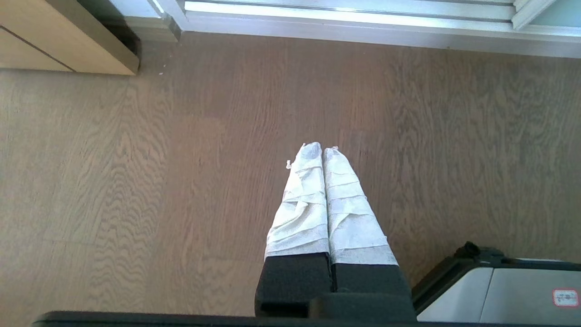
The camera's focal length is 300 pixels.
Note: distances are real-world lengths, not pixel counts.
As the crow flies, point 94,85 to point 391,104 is 75 cm.
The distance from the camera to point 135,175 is 71 cm.
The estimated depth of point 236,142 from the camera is 71 cm.
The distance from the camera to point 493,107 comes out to 70 cm.
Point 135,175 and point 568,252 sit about 101 cm from each other.
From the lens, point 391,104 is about 71 cm away.
